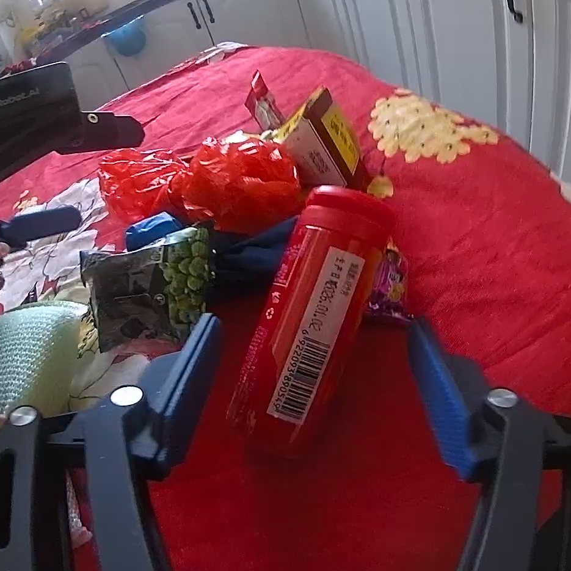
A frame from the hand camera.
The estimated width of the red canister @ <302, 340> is three centimetres.
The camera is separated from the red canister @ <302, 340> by eleven centimetres.
